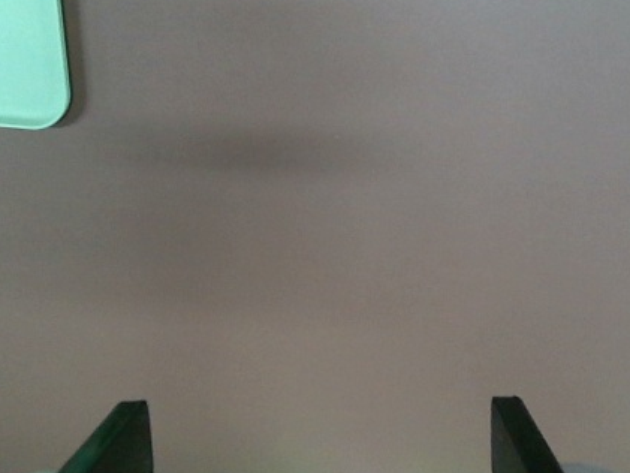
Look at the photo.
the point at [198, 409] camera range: 25 inches
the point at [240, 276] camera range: 22 inches
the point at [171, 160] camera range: 20 inches
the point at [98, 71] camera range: 19 inches
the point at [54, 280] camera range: 23 inches
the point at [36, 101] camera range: 20 inches
